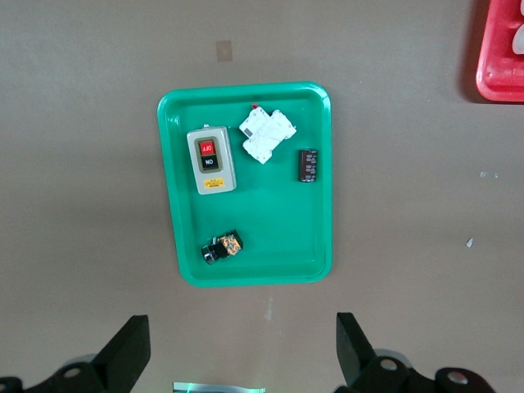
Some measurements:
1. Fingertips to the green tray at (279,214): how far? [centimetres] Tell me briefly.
Distance from the fingertips to the green tray: 38.7 cm.
